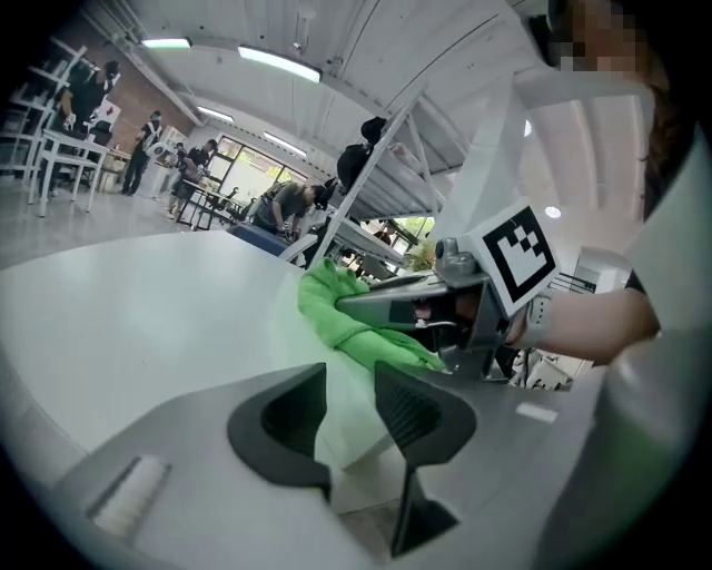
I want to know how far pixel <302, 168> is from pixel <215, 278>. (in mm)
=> 4850mm.
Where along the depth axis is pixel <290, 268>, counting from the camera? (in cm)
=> 51.8cm.
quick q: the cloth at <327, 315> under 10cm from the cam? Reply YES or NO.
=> NO.
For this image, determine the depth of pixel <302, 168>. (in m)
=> 3.859m.
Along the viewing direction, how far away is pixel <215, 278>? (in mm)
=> 224mm.
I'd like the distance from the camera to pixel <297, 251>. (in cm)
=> 69.9cm.
